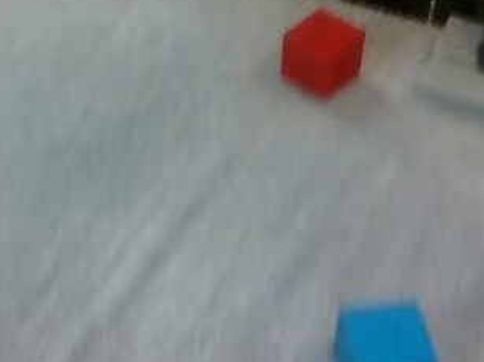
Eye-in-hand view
Any idea how wide the red cube at x=321, y=54 is?
=> 2.1 inches.
what is distance between the blue cube at x=385, y=354 and the red cube at x=321, y=54
=> 7.6 inches.
